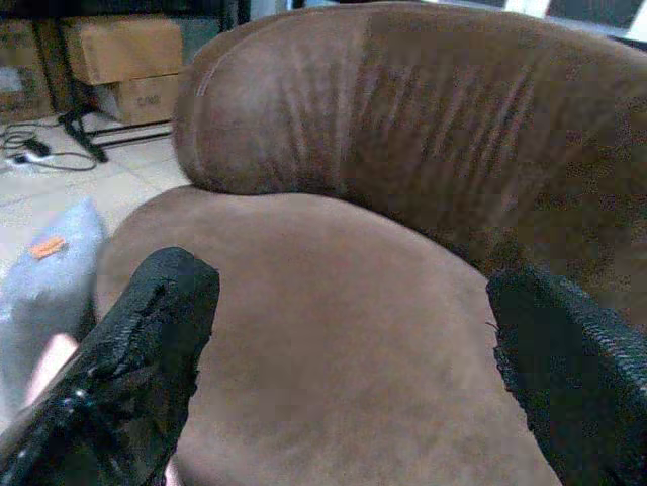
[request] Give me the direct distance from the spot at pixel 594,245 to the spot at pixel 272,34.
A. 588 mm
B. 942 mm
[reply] A
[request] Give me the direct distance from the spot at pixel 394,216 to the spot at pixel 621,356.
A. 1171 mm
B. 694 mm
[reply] B
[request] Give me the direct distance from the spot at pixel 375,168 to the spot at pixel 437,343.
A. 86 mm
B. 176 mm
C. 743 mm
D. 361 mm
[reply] D
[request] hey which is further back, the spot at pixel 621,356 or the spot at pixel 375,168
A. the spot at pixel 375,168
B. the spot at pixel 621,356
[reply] A
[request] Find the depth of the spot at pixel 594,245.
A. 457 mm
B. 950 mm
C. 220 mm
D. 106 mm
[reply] A
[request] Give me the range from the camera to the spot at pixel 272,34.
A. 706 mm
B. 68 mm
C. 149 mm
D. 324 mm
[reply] A
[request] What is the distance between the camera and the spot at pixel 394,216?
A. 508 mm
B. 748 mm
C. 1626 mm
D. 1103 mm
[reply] B
